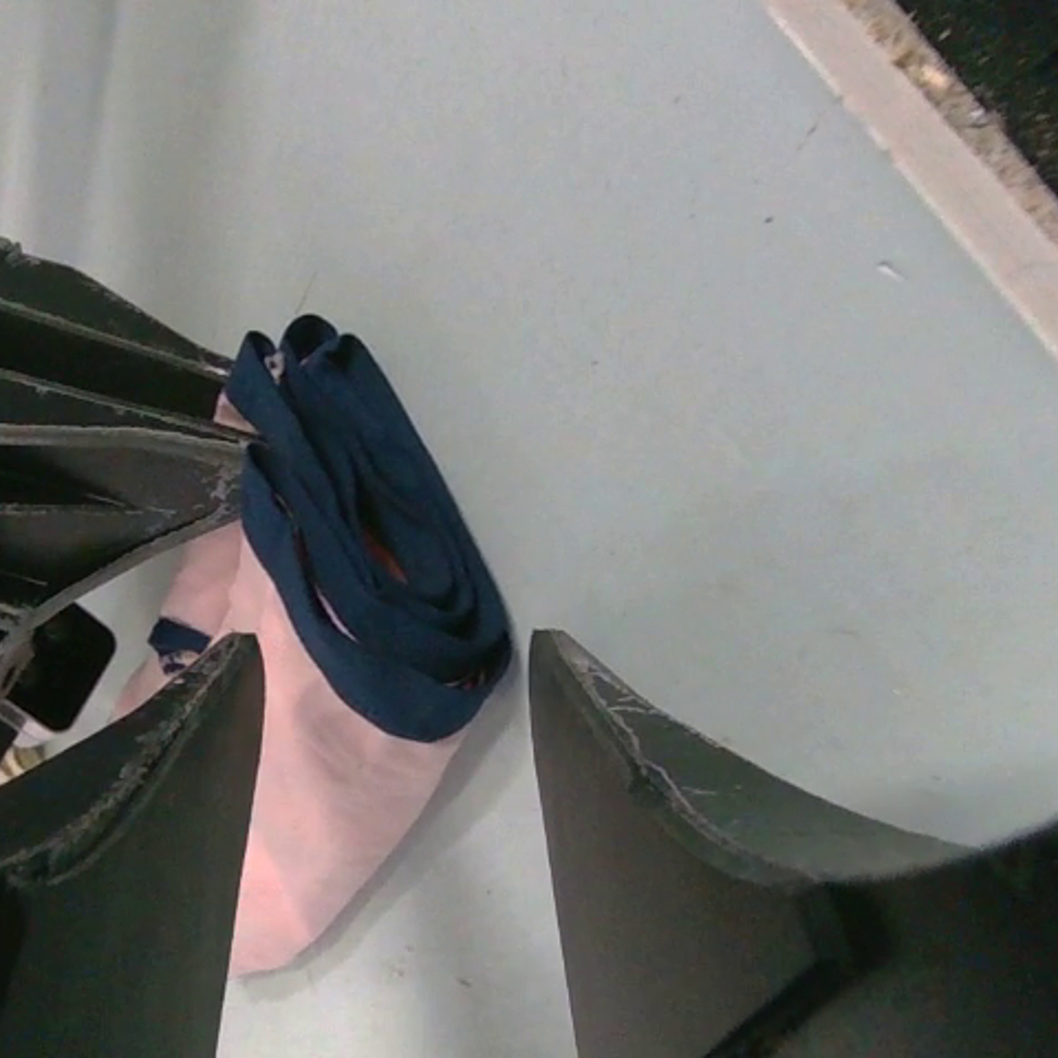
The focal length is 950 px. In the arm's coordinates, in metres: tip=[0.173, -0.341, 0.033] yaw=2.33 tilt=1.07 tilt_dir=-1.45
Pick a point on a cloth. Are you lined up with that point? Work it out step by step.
Cloth: pixel (342, 571)
Where the gripper would land if it went straight down: (471, 629)
Gap right in the picture ≈ -0.018 m
Gap up in the picture ≈ 0.007 m
Picture right, in the arm's axes = (cos(yaw), sin(yaw)) = (cos(2.33), sin(2.33)) = (-0.688, 0.725)
Picture up, in the arm's axes = (-sin(yaw), cos(yaw)) = (-0.725, -0.688)
Move = gap right × picture right + gap up × picture up = -0.018 × (-0.688, 0.725) + 0.007 × (-0.725, -0.688) = (0.007, -0.018) m
Goal = tip + move = (0.173, -0.341) + (0.007, -0.018) = (0.180, -0.359) m
Length of the move = √(0.007² + (-0.018)²) = 0.019 m
Lined up (within 0.02 m)? 0.019 < 0.02, so yes
